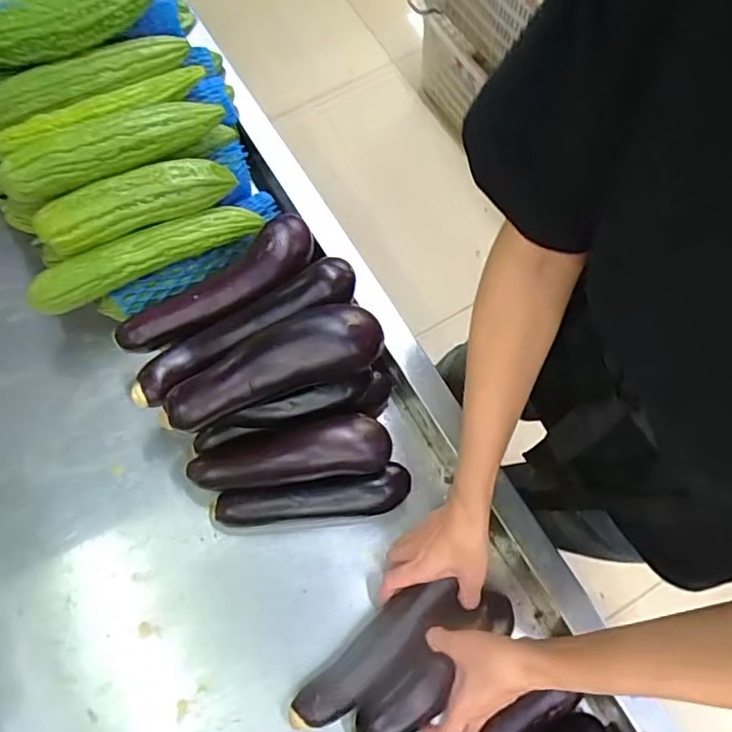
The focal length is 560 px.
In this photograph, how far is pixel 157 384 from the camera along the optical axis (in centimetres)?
54.8

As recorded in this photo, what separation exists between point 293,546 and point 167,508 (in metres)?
0.14

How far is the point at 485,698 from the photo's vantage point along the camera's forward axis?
474 millimetres

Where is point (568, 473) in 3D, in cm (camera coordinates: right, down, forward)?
(20.5, 10.8, 56.6)

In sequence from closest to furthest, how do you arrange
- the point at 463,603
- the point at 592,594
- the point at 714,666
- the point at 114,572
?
the point at 714,666 → the point at 463,603 → the point at 114,572 → the point at 592,594

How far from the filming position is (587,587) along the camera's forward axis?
132.0cm

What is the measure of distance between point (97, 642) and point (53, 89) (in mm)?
583

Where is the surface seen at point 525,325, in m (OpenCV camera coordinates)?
(0.123, -0.032, 0.432)

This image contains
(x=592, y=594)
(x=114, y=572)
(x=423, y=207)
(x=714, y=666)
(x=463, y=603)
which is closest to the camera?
(x=714, y=666)

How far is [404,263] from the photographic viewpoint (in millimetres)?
2040

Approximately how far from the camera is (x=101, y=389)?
649 millimetres

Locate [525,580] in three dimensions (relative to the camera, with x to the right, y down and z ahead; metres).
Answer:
(0.178, 0.239, 0.622)

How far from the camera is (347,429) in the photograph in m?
0.56

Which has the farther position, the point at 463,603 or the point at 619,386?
the point at 463,603

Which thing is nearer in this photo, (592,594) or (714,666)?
(714,666)

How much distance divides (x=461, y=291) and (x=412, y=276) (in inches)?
7.71

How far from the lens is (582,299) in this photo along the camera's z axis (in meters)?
0.42

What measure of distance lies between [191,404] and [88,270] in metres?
0.20

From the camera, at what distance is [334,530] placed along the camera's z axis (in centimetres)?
60.8

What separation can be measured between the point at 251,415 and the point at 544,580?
1.113 feet

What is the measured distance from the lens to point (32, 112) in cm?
60.2

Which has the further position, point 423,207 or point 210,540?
point 423,207

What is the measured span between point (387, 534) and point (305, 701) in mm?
176
